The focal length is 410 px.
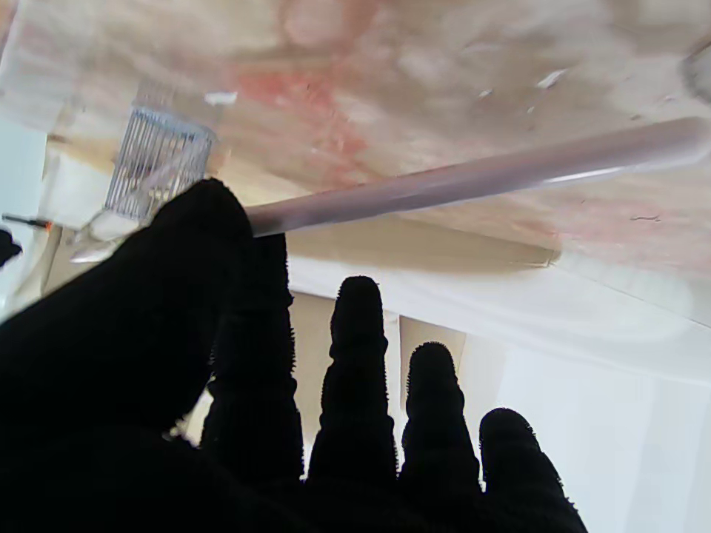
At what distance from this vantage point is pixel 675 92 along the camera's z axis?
0.139 metres

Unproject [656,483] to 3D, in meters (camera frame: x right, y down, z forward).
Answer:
(0.306, 0.222, 0.420)

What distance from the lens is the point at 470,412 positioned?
50.5 cm

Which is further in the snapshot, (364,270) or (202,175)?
(364,270)

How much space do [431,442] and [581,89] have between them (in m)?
0.136

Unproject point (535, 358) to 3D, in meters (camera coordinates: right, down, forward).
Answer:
(0.213, 0.110, 0.490)

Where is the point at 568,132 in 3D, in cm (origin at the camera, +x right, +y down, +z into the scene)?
(9.7, -6.1, 19.1)

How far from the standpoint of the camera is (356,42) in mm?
162

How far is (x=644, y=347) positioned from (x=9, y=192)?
5.231ft

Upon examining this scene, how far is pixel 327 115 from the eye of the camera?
0.258 m

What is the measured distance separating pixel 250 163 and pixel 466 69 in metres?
0.393

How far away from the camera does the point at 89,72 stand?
0.298 meters

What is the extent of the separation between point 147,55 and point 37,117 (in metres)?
0.529

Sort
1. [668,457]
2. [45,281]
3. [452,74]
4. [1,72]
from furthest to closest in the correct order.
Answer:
[45,281] > [668,457] > [1,72] > [452,74]

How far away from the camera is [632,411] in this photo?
1.452 ft

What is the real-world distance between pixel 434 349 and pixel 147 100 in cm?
32.4

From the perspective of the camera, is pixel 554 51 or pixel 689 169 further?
pixel 689 169

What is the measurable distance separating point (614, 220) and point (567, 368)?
0.224m

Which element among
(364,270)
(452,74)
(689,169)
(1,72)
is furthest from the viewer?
(364,270)

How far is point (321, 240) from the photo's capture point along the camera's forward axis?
64.7 cm

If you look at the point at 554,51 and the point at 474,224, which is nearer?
the point at 554,51

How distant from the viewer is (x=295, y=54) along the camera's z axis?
0.609 feet

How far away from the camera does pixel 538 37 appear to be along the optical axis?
0.428 feet
